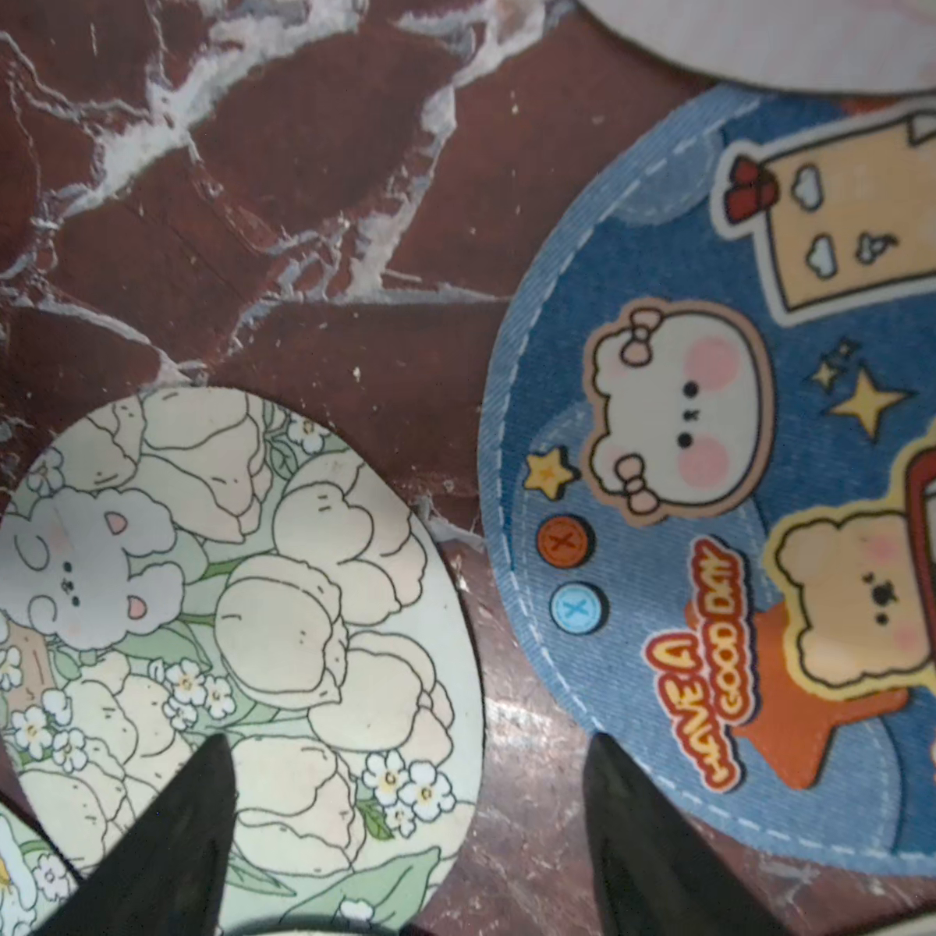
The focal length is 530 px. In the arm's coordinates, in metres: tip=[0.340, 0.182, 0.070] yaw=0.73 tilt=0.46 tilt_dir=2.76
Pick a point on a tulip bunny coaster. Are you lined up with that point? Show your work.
Tulip bunny coaster: at (236, 616)
Going straight down, the gripper lands at: (450, 639)
Offset right in the image ≈ -0.069 m
Offset up in the image ≈ 0.001 m
Image right, in the arm's axes = (cos(yaw), sin(yaw)) = (cos(0.73), sin(0.73)) = (0.745, 0.667)
Image up, in the arm's axes = (-sin(yaw), cos(yaw)) = (-0.667, 0.745)
Move = offset right × image right + offset up × image up = -0.069 × (0.745, 0.667) + 0.001 × (-0.667, 0.745) = (-0.052, -0.045) m
Goal = tip + move = (0.340, 0.182) + (-0.052, -0.045) = (0.288, 0.137) m
Length of the move = √((-0.052)² + (-0.045)²) = 0.069 m
Lined up (within 0.02 m)? 0.069 ≥ 0.02, so no
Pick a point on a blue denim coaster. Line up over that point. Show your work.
Blue denim coaster: at (844, 485)
Going straight down, the gripper lands at: (450, 639)
Offset right in the image ≈ 0.093 m
Offset up in the image ≈ 0.044 m
Image right, in the arm's axes = (cos(yaw), sin(yaw)) = (cos(0.73), sin(0.73)) = (0.745, 0.667)
Image up, in the arm's axes = (-sin(yaw), cos(yaw)) = (-0.667, 0.745)
Move = offset right × image right + offset up × image up = 0.093 × (0.745, 0.667) + 0.044 × (-0.667, 0.745) = (0.040, 0.095) m
Goal = tip + move = (0.340, 0.182) + (0.040, 0.095) = (0.380, 0.277) m
Length of the move = √(0.040² + 0.095²) = 0.103 m
Already lined up (within 0.02 m)? 0.103 ≥ 0.02, so no
